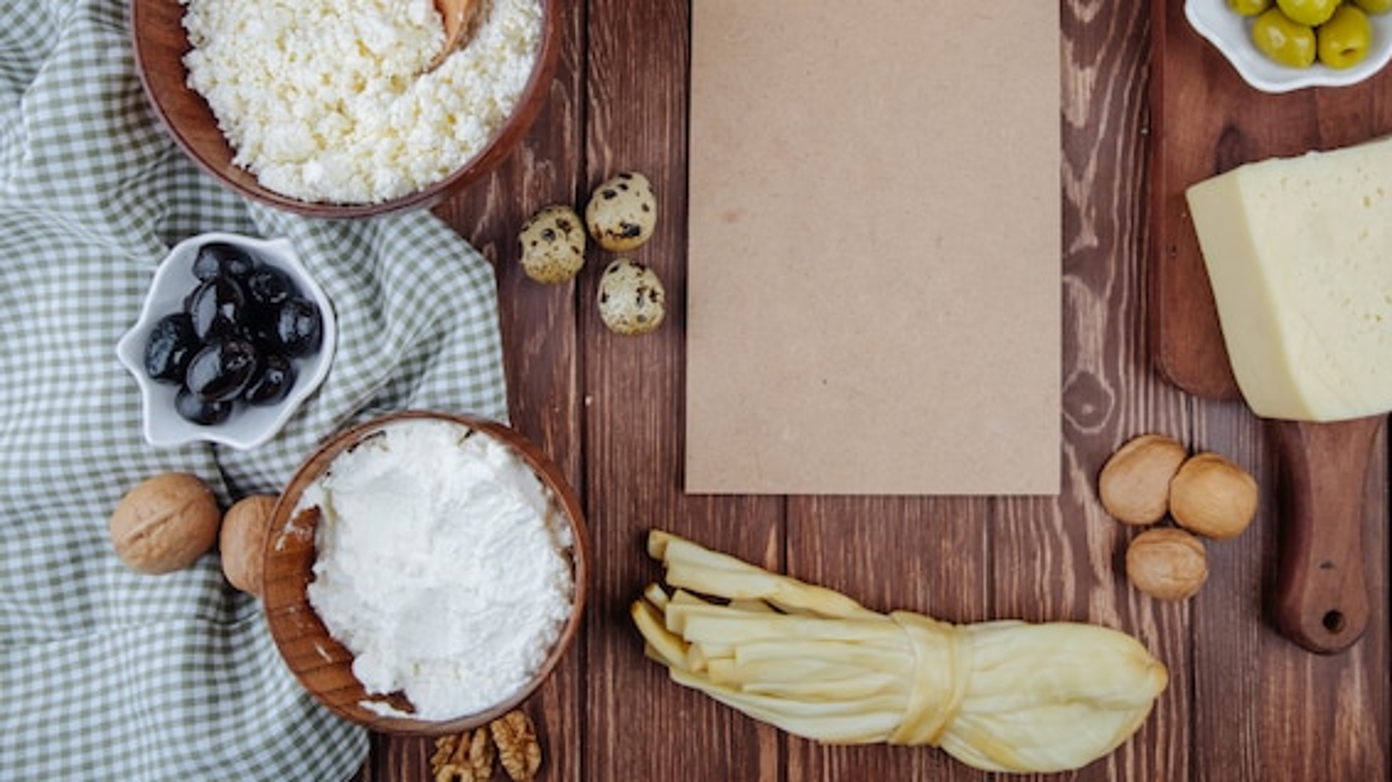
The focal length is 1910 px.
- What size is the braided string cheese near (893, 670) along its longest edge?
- 21.2 cm
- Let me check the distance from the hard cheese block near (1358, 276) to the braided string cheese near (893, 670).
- 24.5 cm
